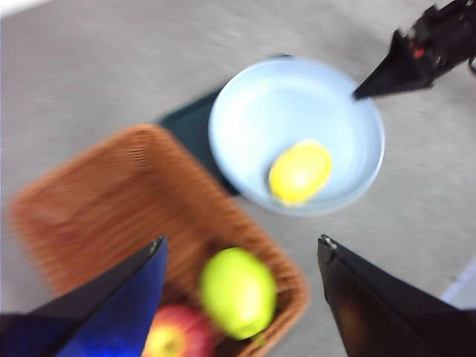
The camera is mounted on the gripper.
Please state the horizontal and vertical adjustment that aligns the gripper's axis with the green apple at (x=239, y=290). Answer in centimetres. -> Left by 0.4 cm / down by 13.7 cm
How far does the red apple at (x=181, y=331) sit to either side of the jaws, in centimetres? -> Left by 5.6 cm
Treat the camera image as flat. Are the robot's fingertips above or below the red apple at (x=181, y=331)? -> Above
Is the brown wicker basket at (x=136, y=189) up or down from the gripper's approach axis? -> Down
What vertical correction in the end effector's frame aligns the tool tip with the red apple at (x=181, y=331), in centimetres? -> Down by 16.3 cm
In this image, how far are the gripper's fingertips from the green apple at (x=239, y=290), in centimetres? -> 20.0 cm
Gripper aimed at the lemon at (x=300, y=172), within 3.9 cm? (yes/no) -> No
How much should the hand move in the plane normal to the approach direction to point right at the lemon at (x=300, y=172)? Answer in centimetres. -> Right by 6.8 cm / down by 6.3 cm
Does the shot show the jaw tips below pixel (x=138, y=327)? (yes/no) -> No
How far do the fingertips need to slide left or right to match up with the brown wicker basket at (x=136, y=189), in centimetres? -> Left by 14.1 cm
